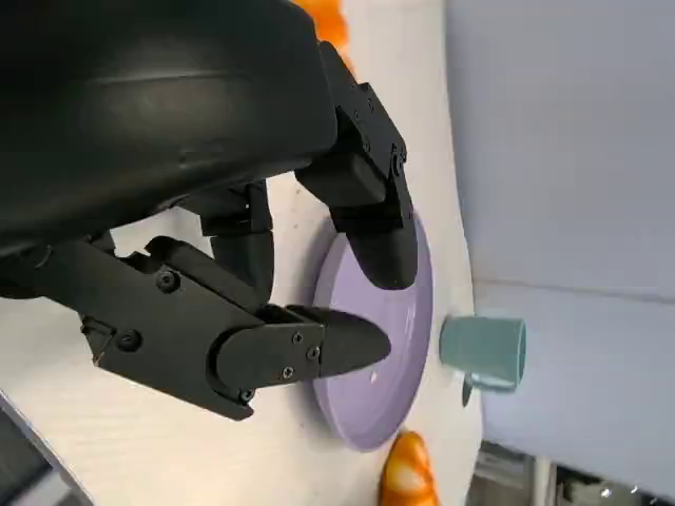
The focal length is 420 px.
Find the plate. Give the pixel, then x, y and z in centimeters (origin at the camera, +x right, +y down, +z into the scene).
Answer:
(406, 349), at (6.2, 9.3, 40.8)

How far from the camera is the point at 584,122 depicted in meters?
0.47

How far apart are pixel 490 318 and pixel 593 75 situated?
0.990 ft

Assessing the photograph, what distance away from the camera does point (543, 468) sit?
1364 mm

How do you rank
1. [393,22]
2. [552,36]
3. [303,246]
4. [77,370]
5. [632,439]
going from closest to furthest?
[77,370] < [303,246] < [393,22] < [552,36] < [632,439]

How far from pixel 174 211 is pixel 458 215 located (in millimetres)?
463

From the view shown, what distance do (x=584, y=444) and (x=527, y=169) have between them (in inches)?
19.72

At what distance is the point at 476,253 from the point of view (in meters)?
0.64

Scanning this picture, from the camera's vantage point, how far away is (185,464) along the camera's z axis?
202 millimetres

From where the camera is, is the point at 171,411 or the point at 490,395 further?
the point at 490,395

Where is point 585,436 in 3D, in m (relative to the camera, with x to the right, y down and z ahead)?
(0.410, 0.310, 0.694)

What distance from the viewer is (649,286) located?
52.0cm

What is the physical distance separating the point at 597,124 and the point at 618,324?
0.28m

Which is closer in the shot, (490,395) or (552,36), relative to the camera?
(552,36)

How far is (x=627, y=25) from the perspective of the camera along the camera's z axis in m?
0.41

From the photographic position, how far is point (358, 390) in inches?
13.53

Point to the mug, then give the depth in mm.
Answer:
(484, 353), 506 mm

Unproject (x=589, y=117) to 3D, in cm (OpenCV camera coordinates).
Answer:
(27.9, -15.7, 46.7)

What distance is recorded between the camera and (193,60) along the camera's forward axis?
6.1 centimetres
